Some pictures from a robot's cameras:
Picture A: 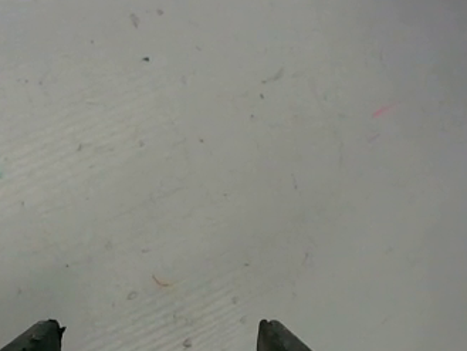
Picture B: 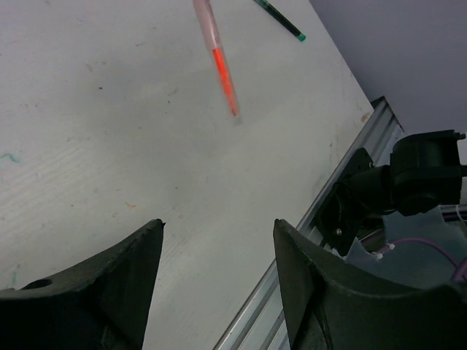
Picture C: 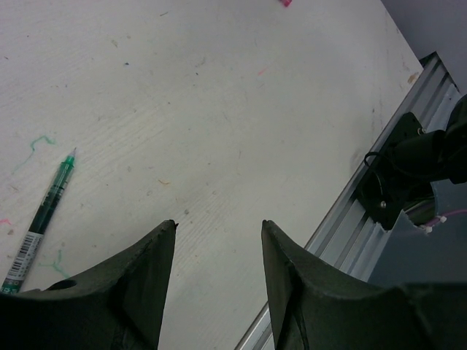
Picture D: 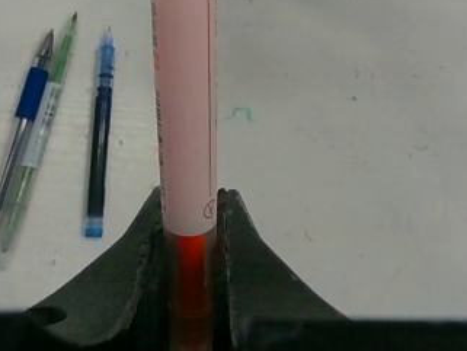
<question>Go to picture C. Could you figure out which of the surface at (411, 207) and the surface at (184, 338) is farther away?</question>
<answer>Of the pair the surface at (411, 207) and the surface at (184, 338), the one farther out is the surface at (411, 207).</answer>
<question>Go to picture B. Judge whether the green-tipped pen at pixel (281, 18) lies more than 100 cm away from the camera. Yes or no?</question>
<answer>no</answer>
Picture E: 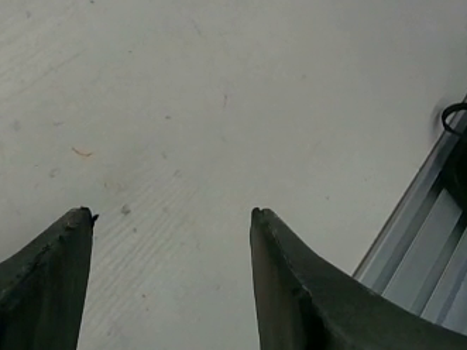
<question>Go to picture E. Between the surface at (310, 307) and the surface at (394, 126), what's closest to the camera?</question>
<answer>Of the surface at (310, 307) and the surface at (394, 126), the camera is closer to the surface at (310, 307).</answer>
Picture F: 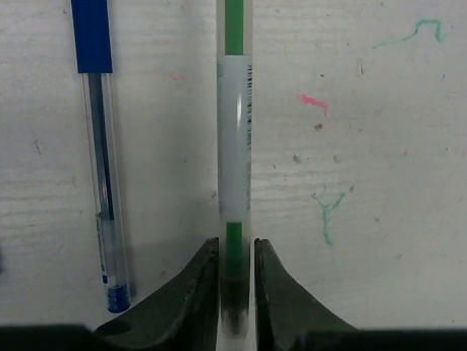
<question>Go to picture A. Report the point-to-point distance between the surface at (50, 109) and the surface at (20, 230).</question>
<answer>Straight-line distance, the surface at (50, 109) to the surface at (20, 230): 6 cm.</answer>
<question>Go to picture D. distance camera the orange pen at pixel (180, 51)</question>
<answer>The z-distance from the camera to the orange pen at pixel (180, 51) is 8 cm.</answer>
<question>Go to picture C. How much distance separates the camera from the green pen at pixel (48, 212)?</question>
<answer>The green pen at pixel (48, 212) lies at roughly 20 cm from the camera.</answer>
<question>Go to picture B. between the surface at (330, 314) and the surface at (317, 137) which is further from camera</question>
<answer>Between the surface at (330, 314) and the surface at (317, 137), the one lying at greater depth is the surface at (317, 137).</answer>
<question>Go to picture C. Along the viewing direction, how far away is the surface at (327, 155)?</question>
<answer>The surface at (327, 155) has a depth from the camera of 35 cm.</answer>
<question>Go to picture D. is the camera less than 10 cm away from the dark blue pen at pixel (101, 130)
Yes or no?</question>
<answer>no</answer>
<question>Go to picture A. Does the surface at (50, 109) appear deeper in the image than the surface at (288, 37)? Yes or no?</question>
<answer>no</answer>
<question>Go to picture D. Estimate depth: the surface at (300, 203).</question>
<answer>The z-distance from the camera to the surface at (300, 203) is 39 cm.</answer>
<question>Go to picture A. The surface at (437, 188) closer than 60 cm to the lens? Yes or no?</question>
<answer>yes</answer>
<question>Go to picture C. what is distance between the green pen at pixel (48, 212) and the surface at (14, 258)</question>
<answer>The segment joining the green pen at pixel (48, 212) and the surface at (14, 258) has a length of 4 cm.</answer>
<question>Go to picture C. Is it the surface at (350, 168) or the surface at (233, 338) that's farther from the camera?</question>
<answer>Ranking the surface at (350, 168) and the surface at (233, 338) by depth, the farther comes out as the surface at (350, 168).</answer>
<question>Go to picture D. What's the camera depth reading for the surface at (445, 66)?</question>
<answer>The distance between the camera and the surface at (445, 66) comes out to 47 cm.</answer>
